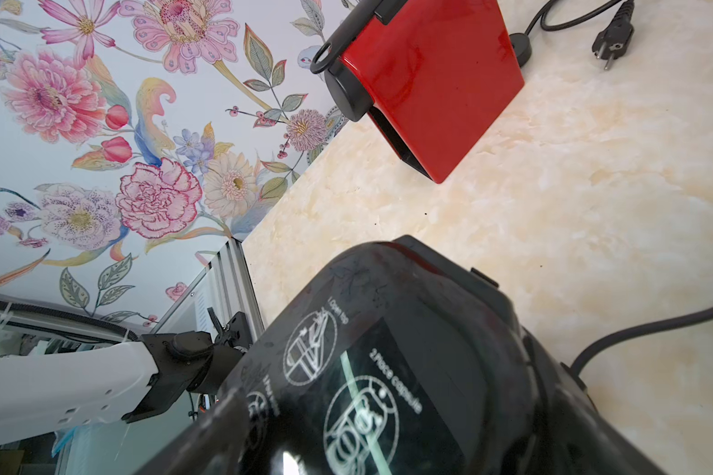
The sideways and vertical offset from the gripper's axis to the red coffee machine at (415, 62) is 0.6 inches right and 3.9 inches up.
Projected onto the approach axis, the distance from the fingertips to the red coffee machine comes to 12.5 inches.
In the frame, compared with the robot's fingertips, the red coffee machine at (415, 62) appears higher.
